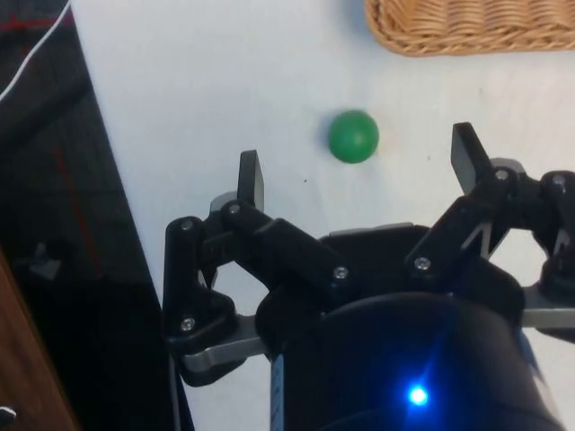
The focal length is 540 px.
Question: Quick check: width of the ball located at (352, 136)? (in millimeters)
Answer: 42 mm wide.

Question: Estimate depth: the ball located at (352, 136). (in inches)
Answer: It's roughly 17.1 in from the lens.

